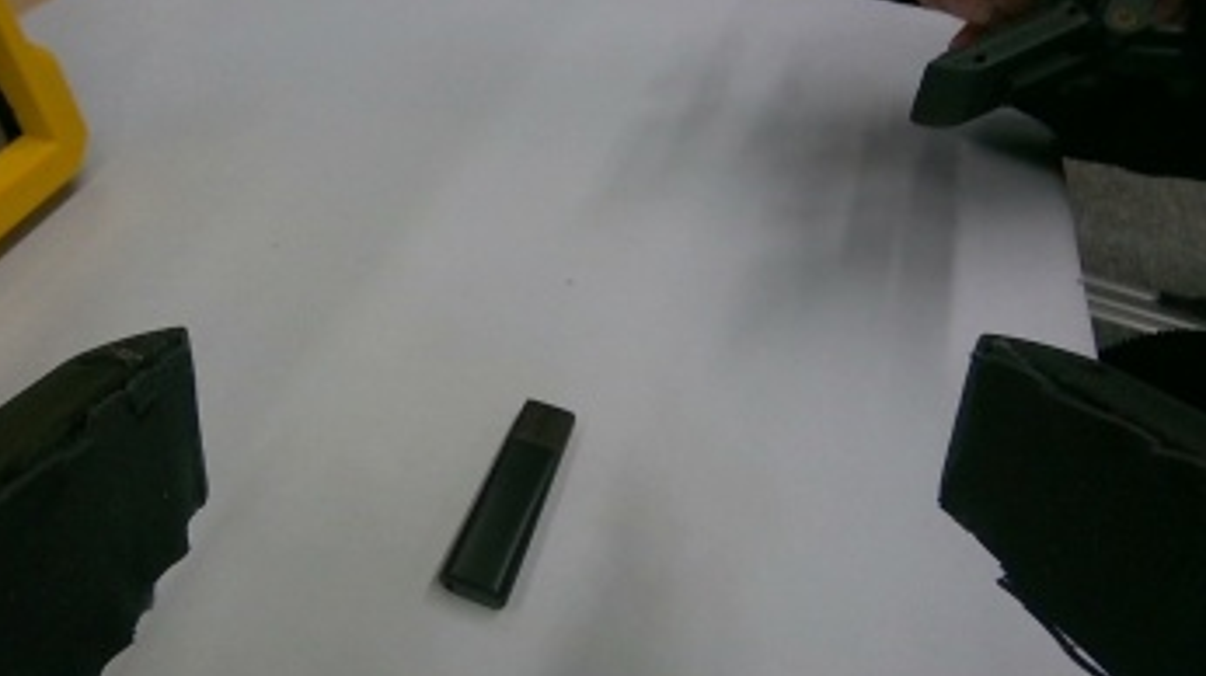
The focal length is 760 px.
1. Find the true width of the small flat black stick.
Looks like 0.017 m.
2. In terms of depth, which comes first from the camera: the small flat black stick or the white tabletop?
The small flat black stick.
